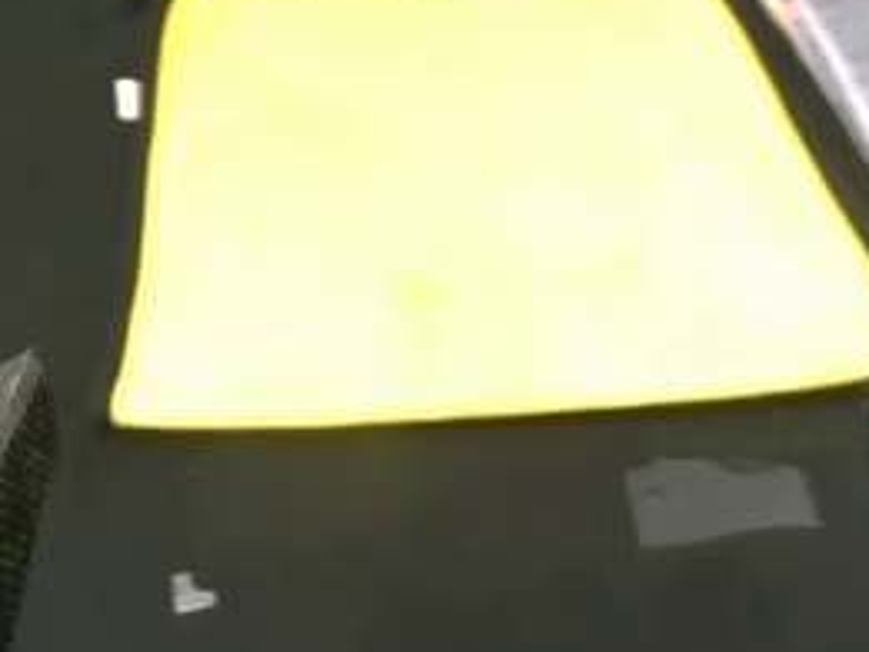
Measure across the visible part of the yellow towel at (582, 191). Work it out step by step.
Actual span: about 28.5 cm
Edges: (144, 207), (826, 183)
Span in pixels = sqrt((826 - 144)^2 + (207 - 183)^2) = 682 px
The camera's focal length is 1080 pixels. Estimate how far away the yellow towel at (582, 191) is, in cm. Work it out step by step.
Distance from the camera = focal length * actual span / span in pixels = 1080 * 28.5 / 682 = 45.1 cm
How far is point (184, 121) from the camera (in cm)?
48.1
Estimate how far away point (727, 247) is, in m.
0.424
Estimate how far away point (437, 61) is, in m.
0.497
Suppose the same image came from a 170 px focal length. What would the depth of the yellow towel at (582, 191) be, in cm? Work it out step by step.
Distance from the camera = focal length * actual span / span in pixels = 170 * 28.5 / 682 = 7.1 cm
